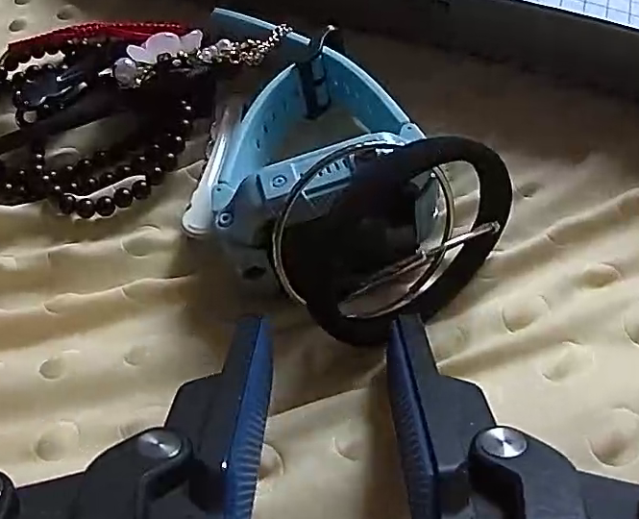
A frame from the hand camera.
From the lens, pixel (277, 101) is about 6 inches away.
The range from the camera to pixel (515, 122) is 7 inches.
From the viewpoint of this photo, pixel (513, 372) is 5 inches away.
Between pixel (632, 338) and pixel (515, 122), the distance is 3 inches.
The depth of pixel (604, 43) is 6 inches.
